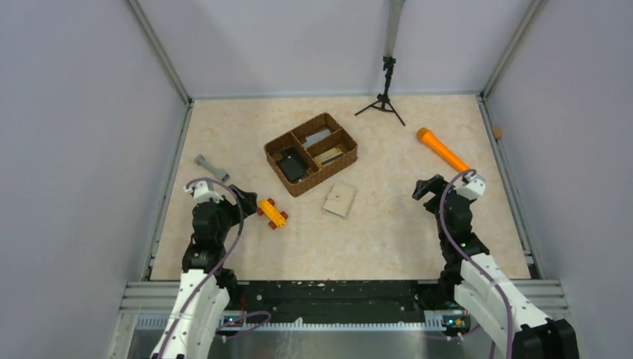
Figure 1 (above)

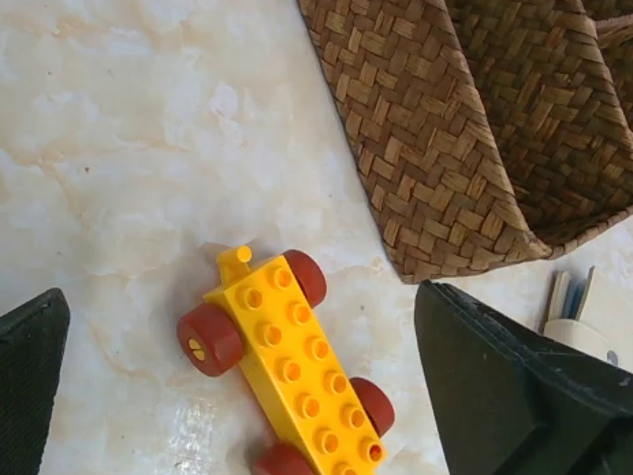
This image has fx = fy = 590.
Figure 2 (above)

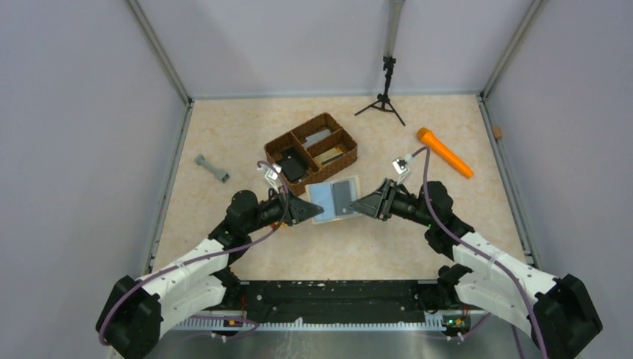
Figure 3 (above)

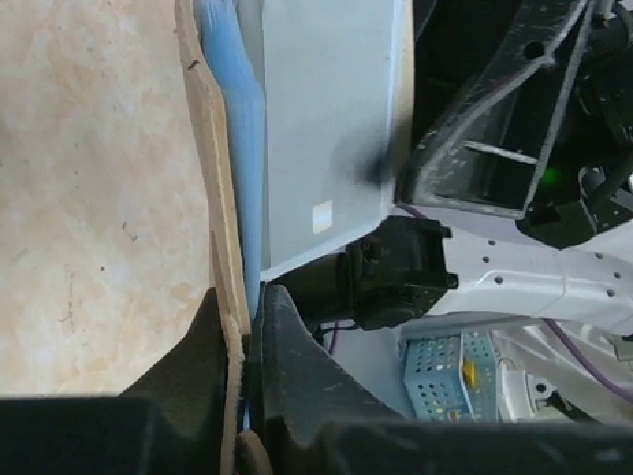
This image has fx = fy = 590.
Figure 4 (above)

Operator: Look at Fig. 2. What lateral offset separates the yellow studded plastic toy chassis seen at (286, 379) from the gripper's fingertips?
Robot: right 1.4 centimeters
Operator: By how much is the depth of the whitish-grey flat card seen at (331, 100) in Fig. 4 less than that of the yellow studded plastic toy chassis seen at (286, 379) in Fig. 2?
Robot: 4.7 centimeters
